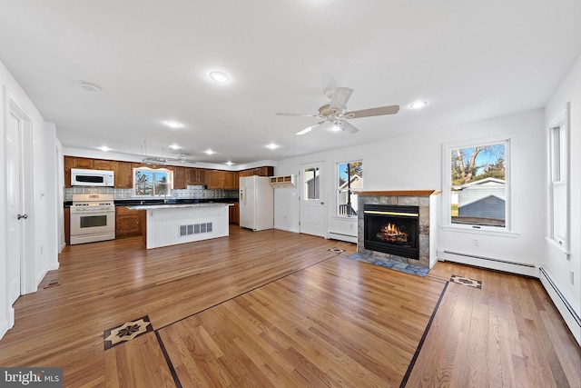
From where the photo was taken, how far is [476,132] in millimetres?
3535

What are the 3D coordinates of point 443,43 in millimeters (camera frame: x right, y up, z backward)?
(1199, 1181, -1643)

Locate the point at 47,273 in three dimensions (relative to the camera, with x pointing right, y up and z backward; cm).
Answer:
(-377, -123, -325)

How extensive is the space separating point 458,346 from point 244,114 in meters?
3.53

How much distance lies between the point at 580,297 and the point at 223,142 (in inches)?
216

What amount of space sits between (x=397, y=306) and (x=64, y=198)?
7.69 m

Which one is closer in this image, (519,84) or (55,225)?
(519,84)

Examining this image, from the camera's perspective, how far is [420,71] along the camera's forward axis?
6.61ft

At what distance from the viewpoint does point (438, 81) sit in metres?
2.20

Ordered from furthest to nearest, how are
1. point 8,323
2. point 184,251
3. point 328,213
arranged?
point 328,213
point 184,251
point 8,323

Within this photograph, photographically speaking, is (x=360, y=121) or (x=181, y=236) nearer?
(x=360, y=121)

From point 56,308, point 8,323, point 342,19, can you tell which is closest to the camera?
point 342,19

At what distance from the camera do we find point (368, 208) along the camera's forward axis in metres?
4.43

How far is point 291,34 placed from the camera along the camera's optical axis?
155cm

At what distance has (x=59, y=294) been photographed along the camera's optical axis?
260 centimetres

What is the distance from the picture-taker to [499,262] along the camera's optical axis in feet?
10.9

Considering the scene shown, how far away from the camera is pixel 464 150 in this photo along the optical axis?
3746mm

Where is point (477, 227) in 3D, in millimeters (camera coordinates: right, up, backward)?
(3191, -572, -3566)

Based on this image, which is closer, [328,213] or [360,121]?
[360,121]

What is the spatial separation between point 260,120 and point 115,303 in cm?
303

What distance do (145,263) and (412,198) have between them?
16.3 feet

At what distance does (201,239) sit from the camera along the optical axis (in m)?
5.57

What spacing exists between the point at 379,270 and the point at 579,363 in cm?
203
